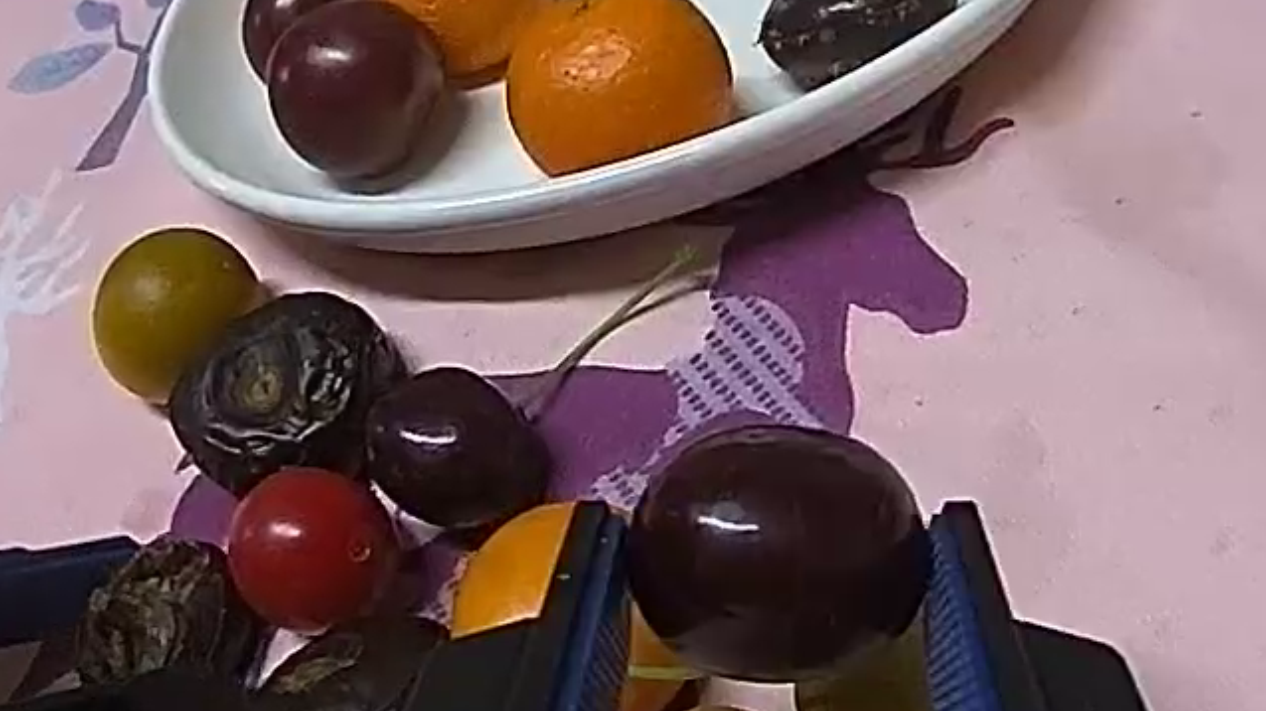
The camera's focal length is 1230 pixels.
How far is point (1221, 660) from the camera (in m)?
0.159
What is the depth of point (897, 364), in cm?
21.4
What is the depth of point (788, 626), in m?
0.116
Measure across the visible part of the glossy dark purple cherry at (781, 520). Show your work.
Physical size ≈ 2.7 cm
Edge pixels: (761, 682), (793, 426)
Apparent size = √((793 - 761)² + (682 - 426)²) = 258 px
